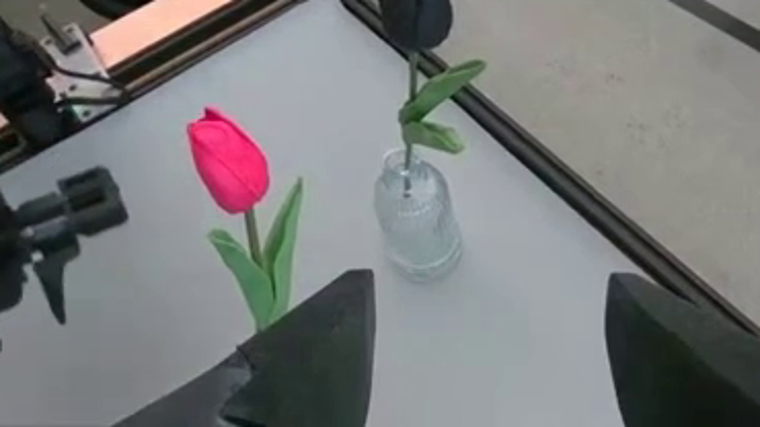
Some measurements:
If x runs from the photo's left edge rightward, is the long leaf at (x=280, y=241)'s x minus the narrower leaf at (x=436, y=136)'s x negative? Yes
With a barrier placed midway between the long leaf at (x=280, y=241) and the narrower leaf at (x=436, y=136), which side of it in the image, right or left, would the arm reach to grab the long leaf at (x=280, y=241)? Left
